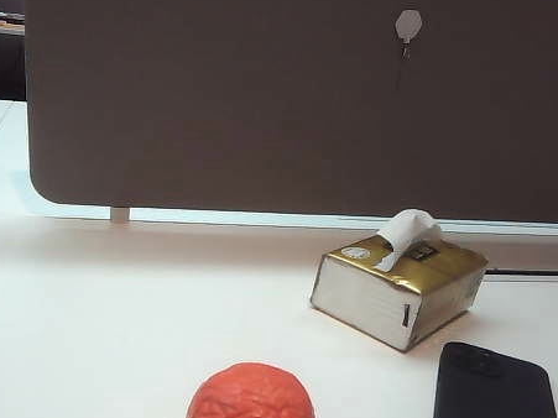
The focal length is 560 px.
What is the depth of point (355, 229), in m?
0.752
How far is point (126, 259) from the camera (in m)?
0.588
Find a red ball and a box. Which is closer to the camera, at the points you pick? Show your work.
Red ball: at (250, 409), depth ≈ 28.4 cm
Box: at (402, 304), depth ≈ 46.4 cm
Comparison: 28.4 < 46.4
Answer: red ball
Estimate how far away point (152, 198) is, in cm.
66.9
